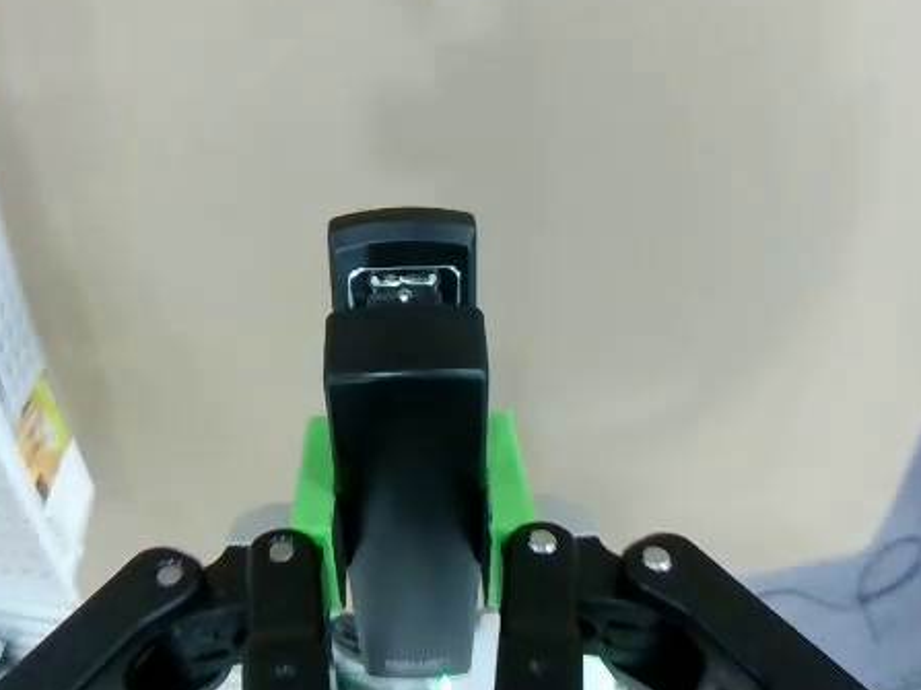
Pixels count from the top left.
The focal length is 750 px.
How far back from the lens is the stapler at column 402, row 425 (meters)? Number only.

0.11

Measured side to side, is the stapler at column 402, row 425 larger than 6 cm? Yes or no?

No

